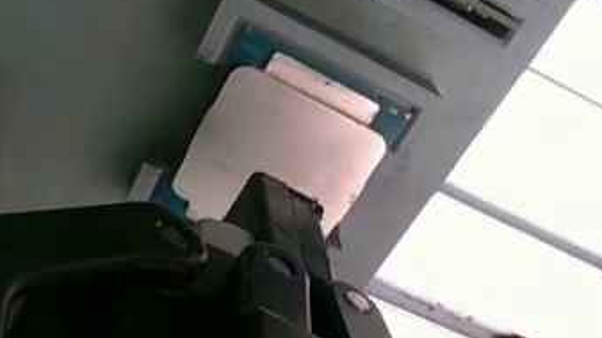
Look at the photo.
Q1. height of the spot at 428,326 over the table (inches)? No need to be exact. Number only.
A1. 0

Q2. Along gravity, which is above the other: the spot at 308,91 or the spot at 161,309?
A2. spot at 161,309

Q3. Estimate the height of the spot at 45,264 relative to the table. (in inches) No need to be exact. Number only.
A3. 4

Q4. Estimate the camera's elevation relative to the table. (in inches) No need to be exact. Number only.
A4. 7

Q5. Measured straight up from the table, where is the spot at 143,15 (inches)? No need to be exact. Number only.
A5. 0

